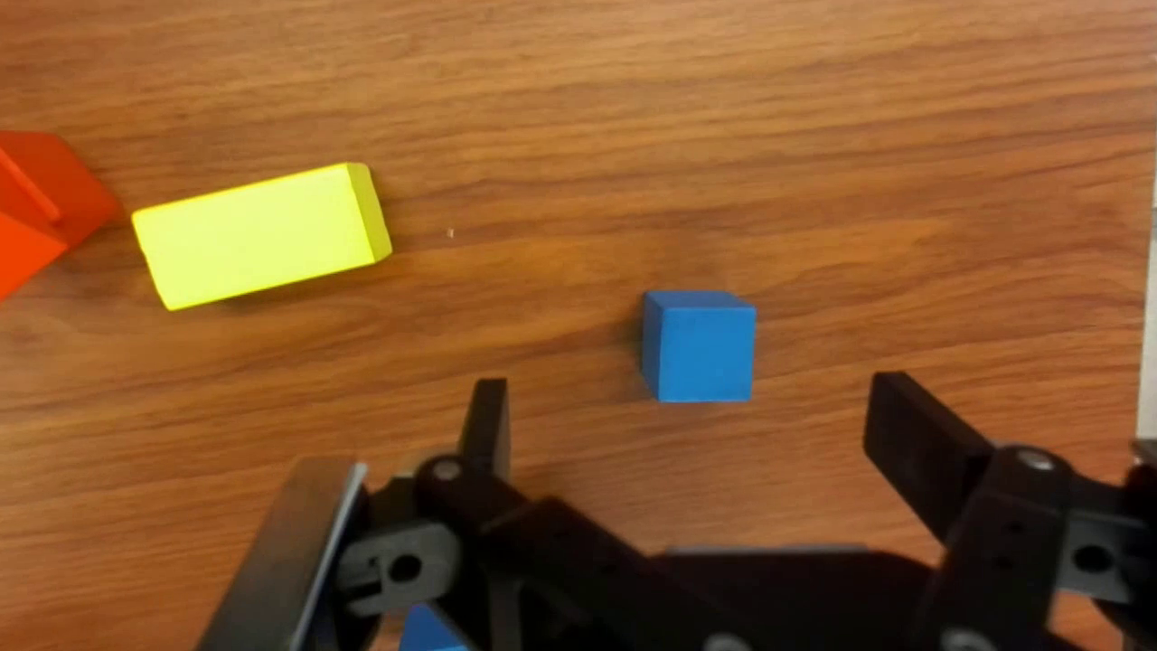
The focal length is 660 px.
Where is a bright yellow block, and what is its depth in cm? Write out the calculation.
Position in the image: (278, 231)
Endpoints: (250, 185), (274, 286)
Apparent size = √((274 − 250)² + (286 − 185)²) = 104 px
Physical size ≈ 2.8 cm
Depth = focal length × physical size ÷ apparent size = 660 × 2.8 ÷ 104 = 17.8 cm
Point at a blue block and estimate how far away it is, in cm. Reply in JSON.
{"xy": [697, 322], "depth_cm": 19.0}
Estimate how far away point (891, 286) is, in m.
0.227
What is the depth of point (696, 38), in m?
0.204
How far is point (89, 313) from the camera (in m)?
0.212
